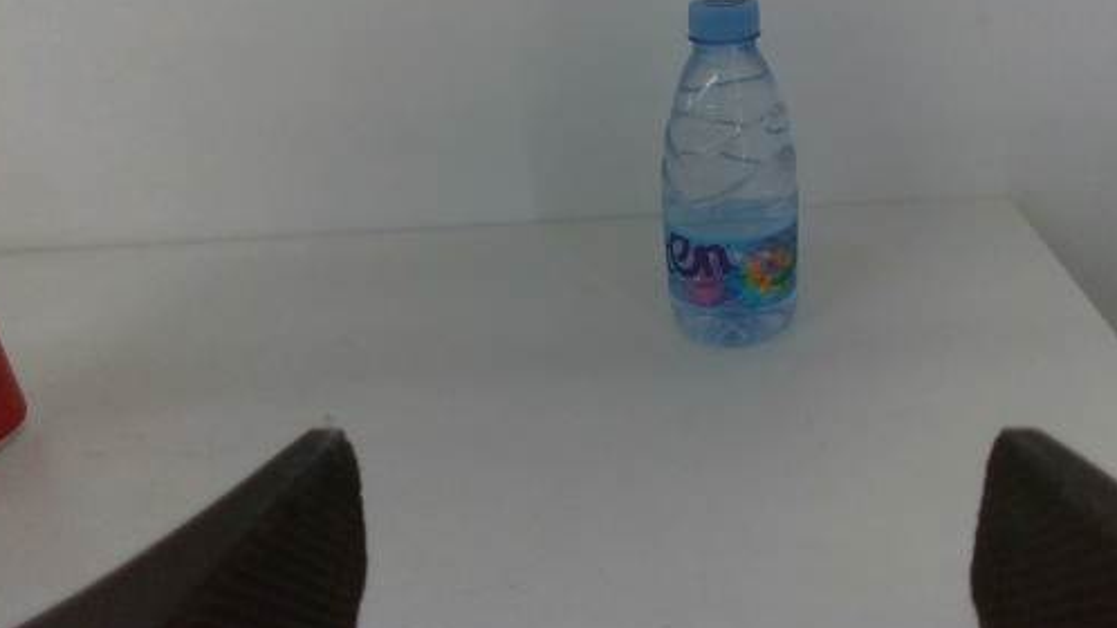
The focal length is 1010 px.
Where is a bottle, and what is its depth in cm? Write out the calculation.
Position in the image: (730, 164)
Endpoints: (662, 170), (795, 170)
Size in the image = 795 - 662 = 133 px
Real size ≈ 6.2 cm
Depth = focal length · real size / size in the image = 1010 · 6.2 / 133 = 47.1 cm
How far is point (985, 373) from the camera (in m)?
0.48
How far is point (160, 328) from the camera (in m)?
0.56
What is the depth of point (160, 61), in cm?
61.5
